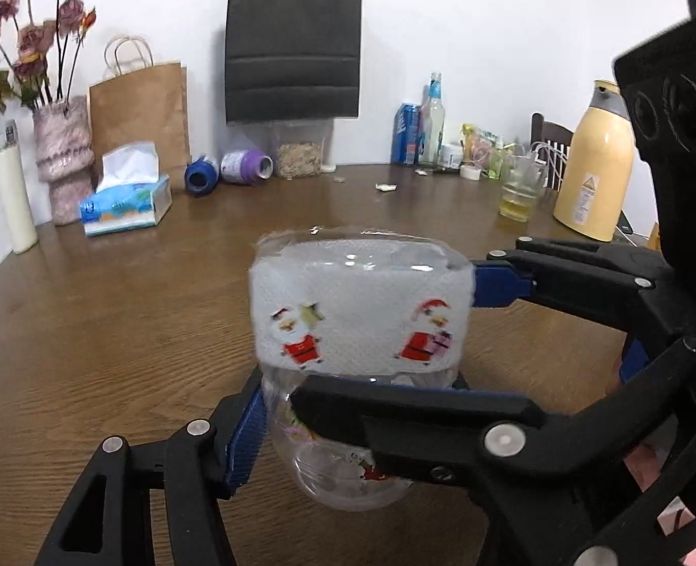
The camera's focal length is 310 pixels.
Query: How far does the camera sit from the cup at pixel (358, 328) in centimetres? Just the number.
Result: 8.4
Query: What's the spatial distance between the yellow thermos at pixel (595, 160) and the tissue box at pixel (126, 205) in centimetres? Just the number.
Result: 77.6
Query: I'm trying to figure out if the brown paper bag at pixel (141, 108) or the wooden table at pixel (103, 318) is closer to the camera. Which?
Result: wooden table
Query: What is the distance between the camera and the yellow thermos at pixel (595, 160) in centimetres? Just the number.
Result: 40.1
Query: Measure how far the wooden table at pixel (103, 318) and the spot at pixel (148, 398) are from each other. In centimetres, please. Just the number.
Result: 12.0
